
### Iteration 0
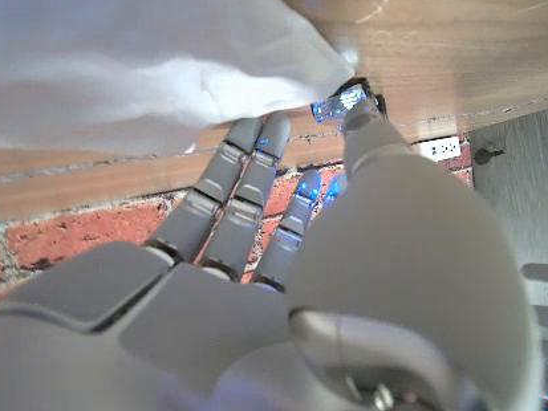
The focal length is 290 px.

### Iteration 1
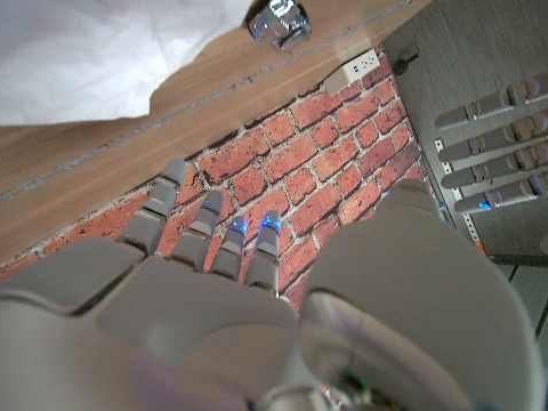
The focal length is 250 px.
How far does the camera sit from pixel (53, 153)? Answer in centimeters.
Around 15.5 centimetres
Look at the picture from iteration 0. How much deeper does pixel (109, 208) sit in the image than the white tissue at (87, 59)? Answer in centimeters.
Around 35.8 centimetres
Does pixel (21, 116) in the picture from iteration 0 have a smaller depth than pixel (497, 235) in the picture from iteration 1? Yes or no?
Yes
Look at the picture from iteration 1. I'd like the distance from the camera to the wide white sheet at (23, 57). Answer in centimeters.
Around 8.0 centimetres
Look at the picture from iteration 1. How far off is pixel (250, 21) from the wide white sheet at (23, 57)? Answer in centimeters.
Around 12.8 centimetres
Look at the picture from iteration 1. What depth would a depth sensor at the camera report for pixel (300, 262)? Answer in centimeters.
Around 62.0 centimetres
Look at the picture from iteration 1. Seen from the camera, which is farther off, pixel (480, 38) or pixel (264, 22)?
Pixel (480, 38)
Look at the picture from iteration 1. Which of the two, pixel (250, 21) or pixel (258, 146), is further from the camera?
Pixel (258, 146)
